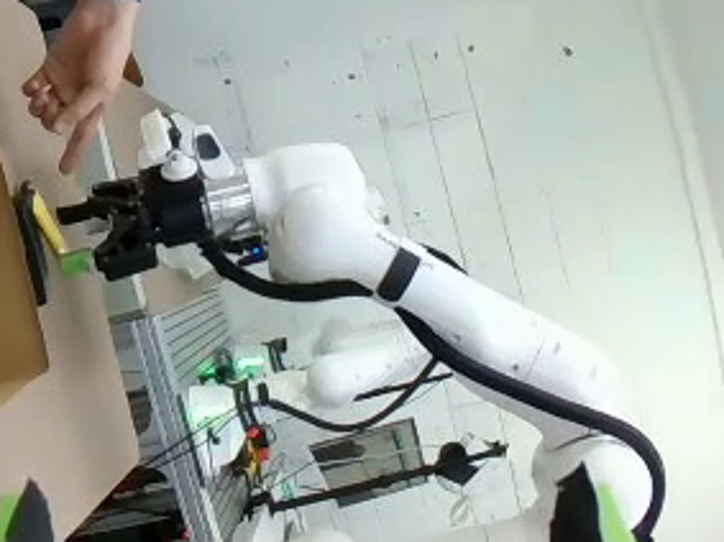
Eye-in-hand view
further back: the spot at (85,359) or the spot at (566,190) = spot at (566,190)
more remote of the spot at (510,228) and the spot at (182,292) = spot at (510,228)
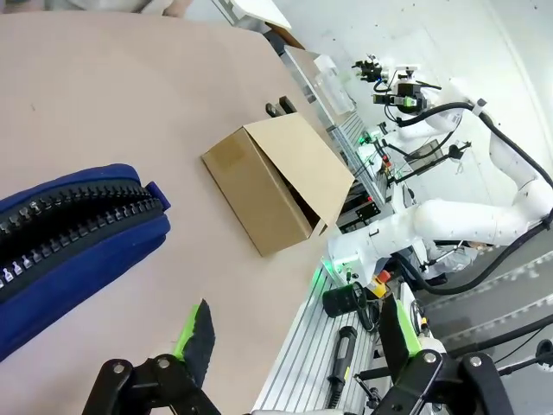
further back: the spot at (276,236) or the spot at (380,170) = spot at (380,170)
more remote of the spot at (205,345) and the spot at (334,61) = spot at (334,61)
